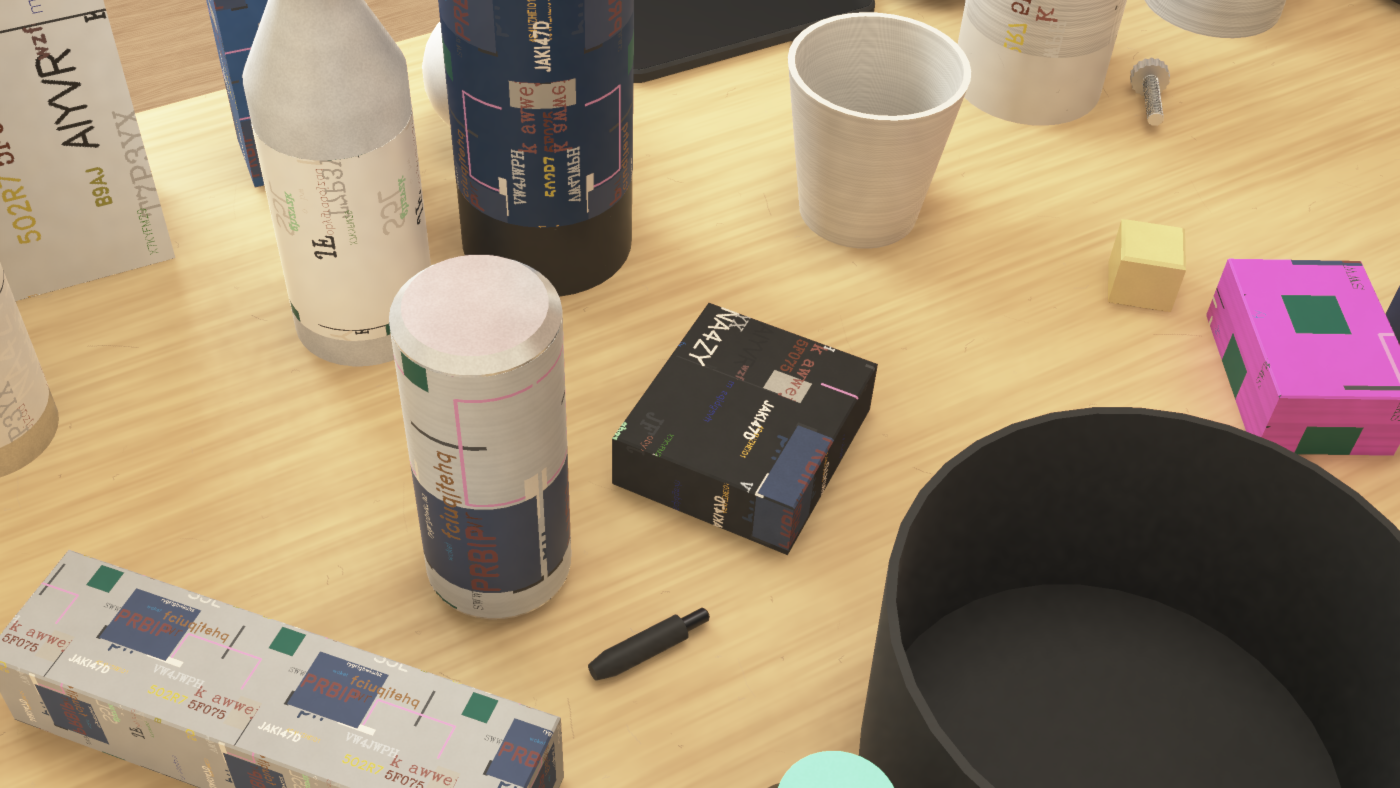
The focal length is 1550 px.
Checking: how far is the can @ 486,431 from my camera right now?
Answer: 47.9 centimetres
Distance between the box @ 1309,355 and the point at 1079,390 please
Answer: 9.0 centimetres
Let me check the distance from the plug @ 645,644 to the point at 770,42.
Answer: 37.9 centimetres
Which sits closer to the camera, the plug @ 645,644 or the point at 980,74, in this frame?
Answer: the plug @ 645,644
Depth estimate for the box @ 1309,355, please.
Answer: 61.6 centimetres
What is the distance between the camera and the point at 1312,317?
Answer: 63.1 centimetres
